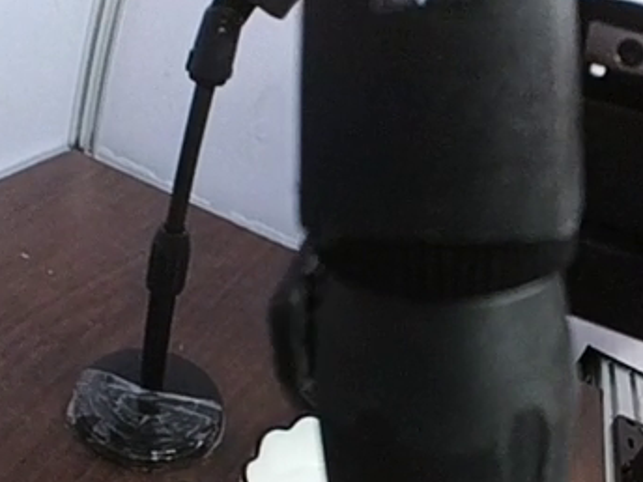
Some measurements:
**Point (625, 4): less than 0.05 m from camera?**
no

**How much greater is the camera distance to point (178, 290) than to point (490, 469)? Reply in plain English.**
About 0.340 m.

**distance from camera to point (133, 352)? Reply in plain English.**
It's 0.465 m away.

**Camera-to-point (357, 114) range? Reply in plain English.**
0.043 m or so.

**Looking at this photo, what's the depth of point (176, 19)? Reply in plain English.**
0.738 m.

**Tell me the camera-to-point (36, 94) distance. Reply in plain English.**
Point (36, 94) sits about 0.713 m away.

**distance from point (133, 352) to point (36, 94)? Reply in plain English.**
Estimated: 0.417 m.

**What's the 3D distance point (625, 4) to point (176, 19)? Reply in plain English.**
About 0.708 m, straight-line.

